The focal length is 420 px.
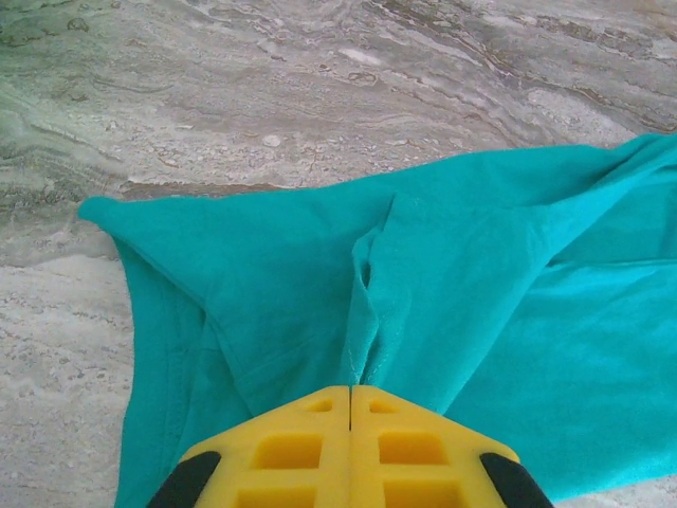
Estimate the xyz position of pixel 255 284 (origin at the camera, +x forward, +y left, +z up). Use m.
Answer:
(0.199, 0.042, -0.014)

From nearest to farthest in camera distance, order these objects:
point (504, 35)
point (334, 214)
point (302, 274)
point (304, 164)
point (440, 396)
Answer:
point (440, 396) < point (302, 274) < point (334, 214) < point (304, 164) < point (504, 35)

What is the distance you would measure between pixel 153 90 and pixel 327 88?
115 mm

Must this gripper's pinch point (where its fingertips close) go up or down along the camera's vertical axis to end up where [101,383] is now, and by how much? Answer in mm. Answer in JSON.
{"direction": "down", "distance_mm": 20}

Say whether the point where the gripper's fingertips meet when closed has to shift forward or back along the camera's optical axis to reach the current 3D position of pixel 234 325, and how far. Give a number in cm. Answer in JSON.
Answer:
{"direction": "forward", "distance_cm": 9.4}

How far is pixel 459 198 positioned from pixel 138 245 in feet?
0.584

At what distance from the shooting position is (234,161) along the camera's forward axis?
0.811 feet

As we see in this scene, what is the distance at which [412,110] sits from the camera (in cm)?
29.5

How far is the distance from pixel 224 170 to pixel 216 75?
0.085m

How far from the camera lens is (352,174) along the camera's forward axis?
0.256 metres

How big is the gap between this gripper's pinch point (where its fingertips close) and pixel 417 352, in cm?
10.0

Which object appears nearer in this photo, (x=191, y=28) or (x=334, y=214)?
(x=334, y=214)

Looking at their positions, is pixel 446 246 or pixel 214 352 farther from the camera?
pixel 446 246

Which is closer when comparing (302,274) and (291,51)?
(302,274)

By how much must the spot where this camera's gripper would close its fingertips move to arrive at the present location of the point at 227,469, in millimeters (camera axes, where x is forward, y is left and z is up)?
(-34, 18, 4)

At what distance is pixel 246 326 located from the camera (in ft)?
0.617

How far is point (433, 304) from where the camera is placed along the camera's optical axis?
0.656 feet

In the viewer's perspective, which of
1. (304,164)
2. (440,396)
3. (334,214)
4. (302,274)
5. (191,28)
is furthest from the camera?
(191,28)

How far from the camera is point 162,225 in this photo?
20.6 cm

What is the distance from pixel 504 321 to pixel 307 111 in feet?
0.594

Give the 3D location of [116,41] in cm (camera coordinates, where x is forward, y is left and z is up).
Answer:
(28.3, 15.6, 14.7)

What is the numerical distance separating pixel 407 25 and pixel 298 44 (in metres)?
0.101

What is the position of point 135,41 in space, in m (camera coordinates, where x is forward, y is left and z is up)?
(0.286, 0.145, 0.148)

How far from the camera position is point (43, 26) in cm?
27.9

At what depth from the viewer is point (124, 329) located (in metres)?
0.189

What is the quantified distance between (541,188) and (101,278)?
257 millimetres

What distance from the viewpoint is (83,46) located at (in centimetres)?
27.6
